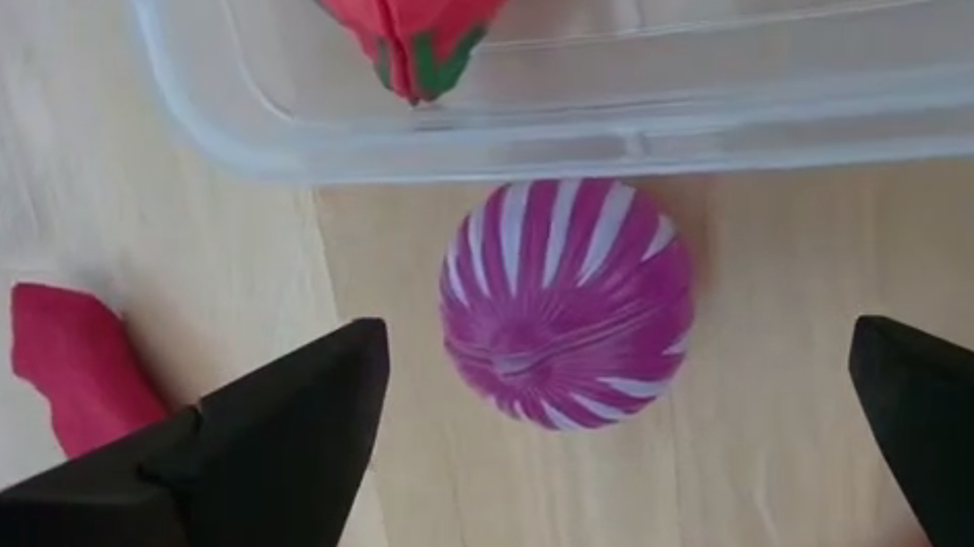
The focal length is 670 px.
If a curtain were drawn across the photo starting from the right edge, would the red cloth at pixel (x=73, y=357) be hidden before the centre is? no
Which image direction, left or right, takes a centred tool away from the red cloth at pixel (x=73, y=357)? right
